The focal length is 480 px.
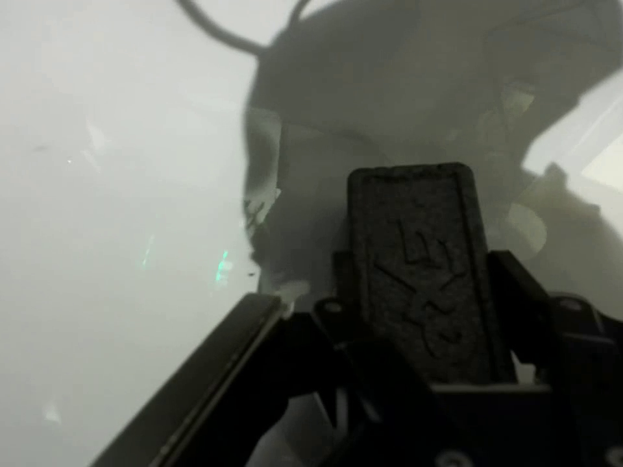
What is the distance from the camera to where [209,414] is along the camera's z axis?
8.8 cm

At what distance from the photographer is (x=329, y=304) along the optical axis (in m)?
0.124

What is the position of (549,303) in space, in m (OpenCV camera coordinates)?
(0.063, 0.019, 0.123)

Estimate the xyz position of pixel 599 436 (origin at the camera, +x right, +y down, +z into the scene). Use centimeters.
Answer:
(4.5, 3.2, 7.1)

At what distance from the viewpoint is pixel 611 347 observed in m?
0.097

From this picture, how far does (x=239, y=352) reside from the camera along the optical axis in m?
0.104

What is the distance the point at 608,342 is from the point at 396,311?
5.7 cm

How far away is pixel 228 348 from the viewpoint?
106 millimetres

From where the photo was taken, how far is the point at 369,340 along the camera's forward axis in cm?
10.2

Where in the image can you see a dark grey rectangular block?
[417,227]

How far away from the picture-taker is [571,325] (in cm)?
11.1

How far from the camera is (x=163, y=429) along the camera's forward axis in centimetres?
8.4
